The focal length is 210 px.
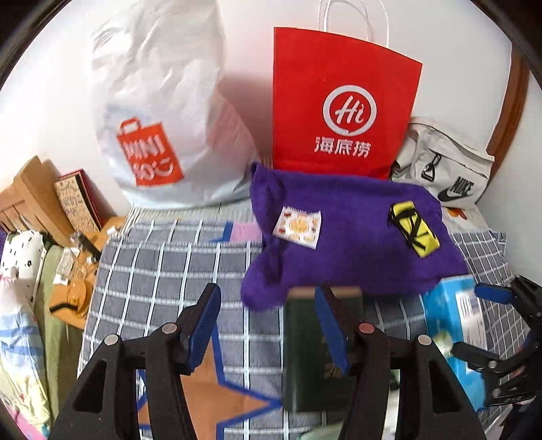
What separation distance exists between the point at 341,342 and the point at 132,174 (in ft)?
1.022

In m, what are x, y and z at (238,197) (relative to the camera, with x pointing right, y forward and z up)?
(-0.047, 0.330, 0.061)

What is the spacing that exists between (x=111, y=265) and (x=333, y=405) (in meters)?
0.333

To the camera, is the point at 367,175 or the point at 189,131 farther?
the point at 367,175

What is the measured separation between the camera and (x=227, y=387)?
0.179m

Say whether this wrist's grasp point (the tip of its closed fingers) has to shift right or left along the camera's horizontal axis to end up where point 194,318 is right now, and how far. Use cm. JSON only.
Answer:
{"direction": "left", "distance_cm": 3.1}

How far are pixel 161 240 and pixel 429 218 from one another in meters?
0.470

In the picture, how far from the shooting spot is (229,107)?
238 millimetres

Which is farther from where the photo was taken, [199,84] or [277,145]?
[277,145]

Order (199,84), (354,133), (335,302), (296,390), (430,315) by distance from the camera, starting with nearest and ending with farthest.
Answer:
(335,302) < (296,390) < (199,84) < (430,315) < (354,133)

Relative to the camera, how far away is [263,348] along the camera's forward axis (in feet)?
0.678

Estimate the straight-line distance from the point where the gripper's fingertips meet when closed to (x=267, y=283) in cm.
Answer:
8.9

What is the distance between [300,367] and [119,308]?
243mm

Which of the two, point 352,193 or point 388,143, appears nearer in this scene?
point 388,143

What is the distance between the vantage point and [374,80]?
7.97 inches

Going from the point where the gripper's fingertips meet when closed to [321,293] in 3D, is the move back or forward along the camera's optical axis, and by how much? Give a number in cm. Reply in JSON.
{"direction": "back", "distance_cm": 2.6}

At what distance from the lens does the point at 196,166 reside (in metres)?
0.238

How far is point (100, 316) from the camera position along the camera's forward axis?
0.204 metres

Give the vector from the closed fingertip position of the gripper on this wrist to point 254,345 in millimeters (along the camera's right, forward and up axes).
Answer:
(-14, 78, -88)

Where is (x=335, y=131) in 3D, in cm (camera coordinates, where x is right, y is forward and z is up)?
(10.4, 27.9, 15.9)

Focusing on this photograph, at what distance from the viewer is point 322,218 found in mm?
318

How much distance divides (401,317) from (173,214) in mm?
380

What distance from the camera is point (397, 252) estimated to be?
283 millimetres

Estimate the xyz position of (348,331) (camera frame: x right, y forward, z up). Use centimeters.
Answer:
(3.3, 7.3, -3.9)

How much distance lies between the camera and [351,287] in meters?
0.192

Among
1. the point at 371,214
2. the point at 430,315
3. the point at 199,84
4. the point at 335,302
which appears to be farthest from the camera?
the point at 371,214

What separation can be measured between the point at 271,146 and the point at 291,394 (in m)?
0.358
